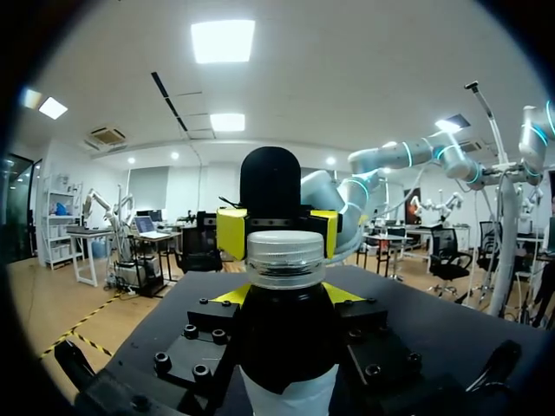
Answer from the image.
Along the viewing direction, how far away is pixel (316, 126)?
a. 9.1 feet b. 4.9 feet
a. 9.1 feet
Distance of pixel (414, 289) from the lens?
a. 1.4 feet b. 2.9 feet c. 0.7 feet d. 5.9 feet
a. 1.4 feet
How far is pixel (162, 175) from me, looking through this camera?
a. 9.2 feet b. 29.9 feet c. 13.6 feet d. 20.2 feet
c. 13.6 feet
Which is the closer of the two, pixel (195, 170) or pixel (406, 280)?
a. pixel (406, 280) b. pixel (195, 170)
a. pixel (406, 280)
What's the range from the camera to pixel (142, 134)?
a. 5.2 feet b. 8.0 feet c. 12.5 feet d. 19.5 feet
b. 8.0 feet
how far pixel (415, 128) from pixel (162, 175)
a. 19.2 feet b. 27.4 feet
a. 19.2 feet
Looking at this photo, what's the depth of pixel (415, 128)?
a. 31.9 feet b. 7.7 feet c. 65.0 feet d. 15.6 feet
b. 7.7 feet
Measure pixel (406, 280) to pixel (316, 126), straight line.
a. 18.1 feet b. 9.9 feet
b. 9.9 feet
